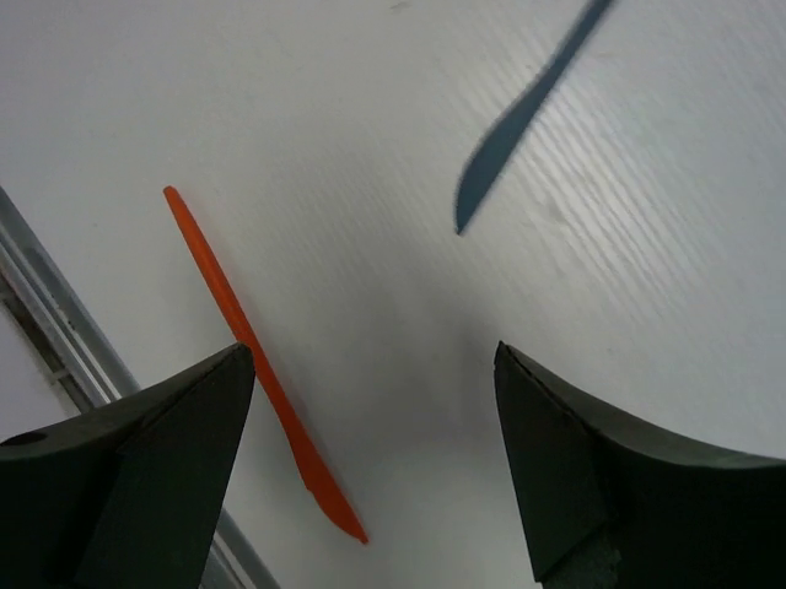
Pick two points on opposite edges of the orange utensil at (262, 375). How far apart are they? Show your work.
Physical size ≈ 18.3 cm
Endpoints: (163, 193), (348, 532)
Apparent size = √((348 − 163)² + (532 − 193)²) = 386 px
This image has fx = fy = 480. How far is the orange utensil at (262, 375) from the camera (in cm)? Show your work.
Distance = focal length × physical size / apparent size = 480 × 18.3 / 386 = 22.8 cm
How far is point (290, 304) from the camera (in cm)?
21.8
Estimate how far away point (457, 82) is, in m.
0.19
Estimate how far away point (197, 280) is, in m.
0.22
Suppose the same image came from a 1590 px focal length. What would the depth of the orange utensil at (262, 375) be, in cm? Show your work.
Distance = focal length × physical size / apparent size = 1590 × 18.3 / 386 = 75.4 cm
